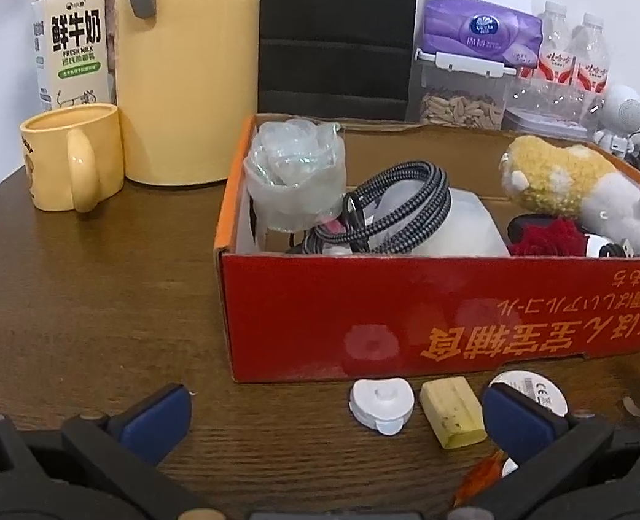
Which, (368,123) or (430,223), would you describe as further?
(368,123)

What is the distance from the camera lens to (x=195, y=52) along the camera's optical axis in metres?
0.349

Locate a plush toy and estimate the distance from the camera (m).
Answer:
(580, 195), 0.294 m

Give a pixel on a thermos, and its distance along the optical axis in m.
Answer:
(187,42), 0.342 m

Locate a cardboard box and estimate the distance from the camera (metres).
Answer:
(476, 318), 0.193 metres

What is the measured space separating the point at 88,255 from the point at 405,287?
232mm

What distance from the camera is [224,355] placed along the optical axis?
222 millimetres

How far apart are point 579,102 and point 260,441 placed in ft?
2.062

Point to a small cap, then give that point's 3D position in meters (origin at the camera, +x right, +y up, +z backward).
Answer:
[381,404], at (0.026, -0.061, -0.186)

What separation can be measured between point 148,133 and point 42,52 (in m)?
0.196

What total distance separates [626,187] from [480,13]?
277mm

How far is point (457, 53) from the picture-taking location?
46.0 cm

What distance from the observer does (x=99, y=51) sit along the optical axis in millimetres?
429

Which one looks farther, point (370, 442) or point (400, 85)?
point (400, 85)

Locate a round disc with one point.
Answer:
(531, 391)

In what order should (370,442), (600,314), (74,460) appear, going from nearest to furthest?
(74,460) → (370,442) → (600,314)

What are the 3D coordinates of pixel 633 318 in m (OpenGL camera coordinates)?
(0.171, -0.031, -0.208)

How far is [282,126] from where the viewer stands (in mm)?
243

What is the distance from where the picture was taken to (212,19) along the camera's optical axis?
0.342 meters

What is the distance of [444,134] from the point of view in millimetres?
379

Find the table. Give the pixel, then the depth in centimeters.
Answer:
[34, 306], 24.6 centimeters

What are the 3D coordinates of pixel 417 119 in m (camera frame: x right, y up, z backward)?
(0.118, 0.171, -0.530)

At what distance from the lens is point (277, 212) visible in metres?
0.247
